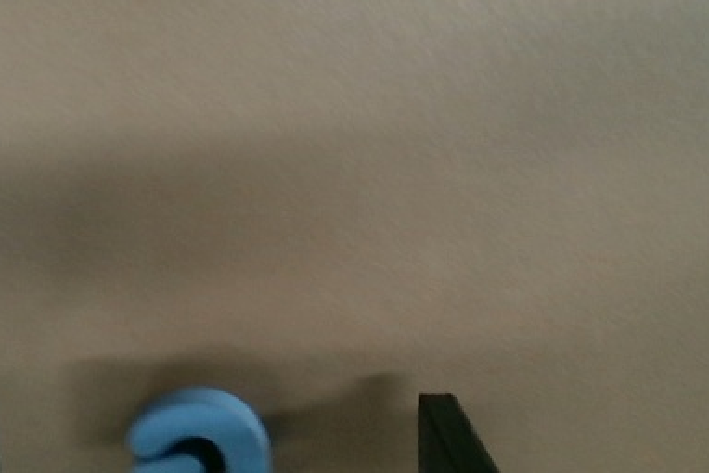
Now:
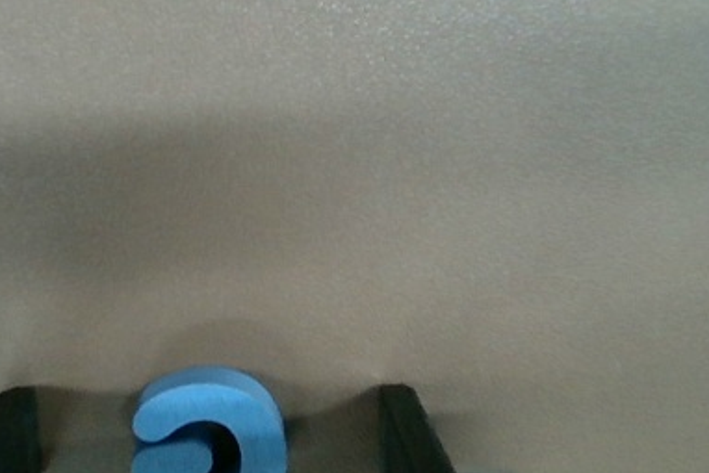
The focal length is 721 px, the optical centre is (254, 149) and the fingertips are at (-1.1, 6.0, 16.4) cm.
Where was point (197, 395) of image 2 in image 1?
[186, 415]
